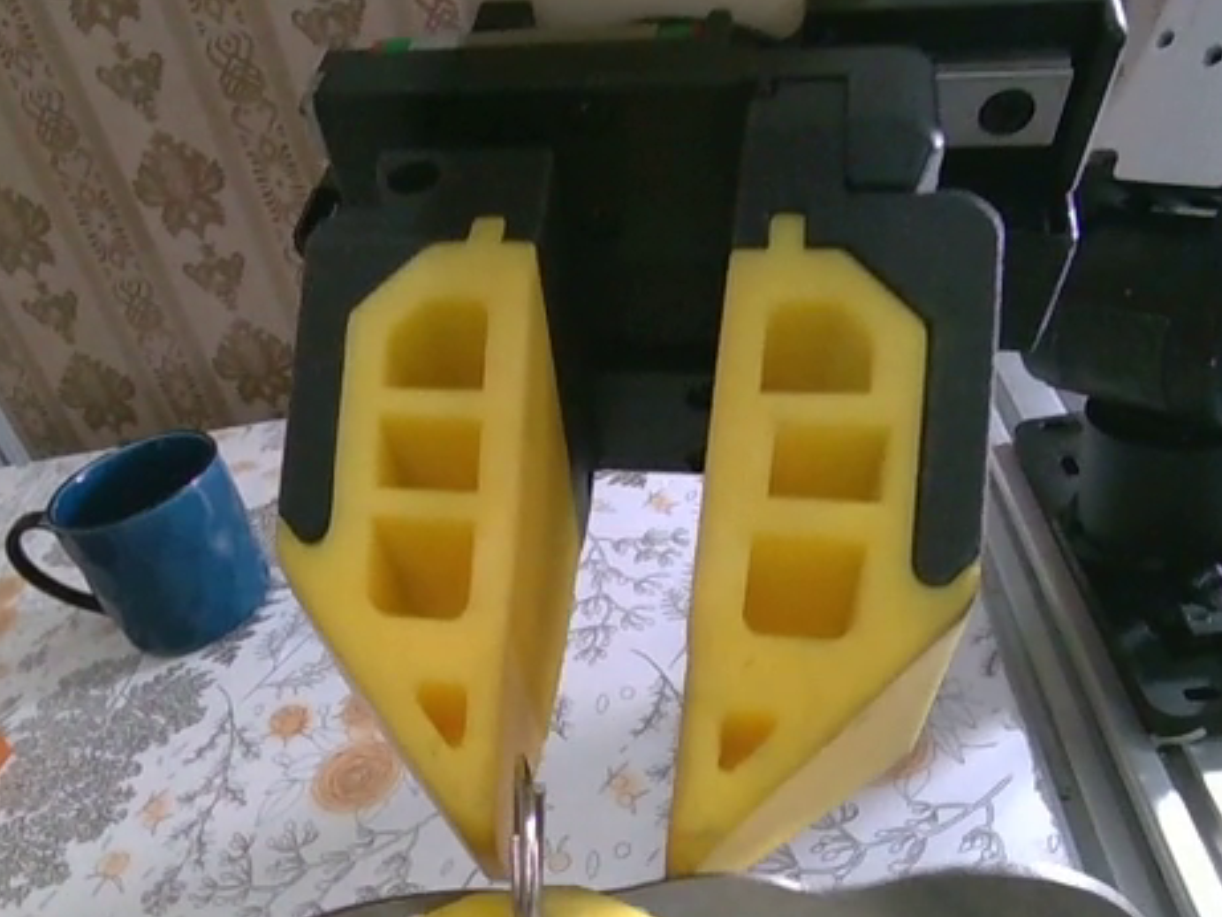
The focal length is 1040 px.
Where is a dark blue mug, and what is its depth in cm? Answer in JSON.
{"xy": [152, 526], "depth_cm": 47.9}
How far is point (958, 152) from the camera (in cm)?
12.6
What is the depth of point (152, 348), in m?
0.785
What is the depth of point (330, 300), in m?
0.113
